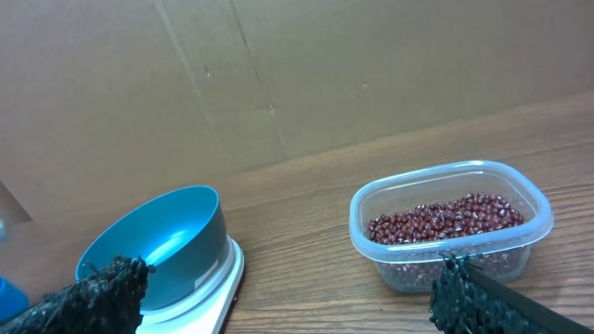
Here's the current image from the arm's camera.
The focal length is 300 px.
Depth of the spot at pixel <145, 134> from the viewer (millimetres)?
686 mm.
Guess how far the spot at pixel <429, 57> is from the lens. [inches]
20.6 in.
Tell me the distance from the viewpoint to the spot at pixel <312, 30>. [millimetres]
535 mm.
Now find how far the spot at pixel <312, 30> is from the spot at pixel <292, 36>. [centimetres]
3.7 cm.
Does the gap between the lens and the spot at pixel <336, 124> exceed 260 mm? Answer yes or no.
Yes.
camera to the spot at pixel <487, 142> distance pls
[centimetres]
46.1 cm.
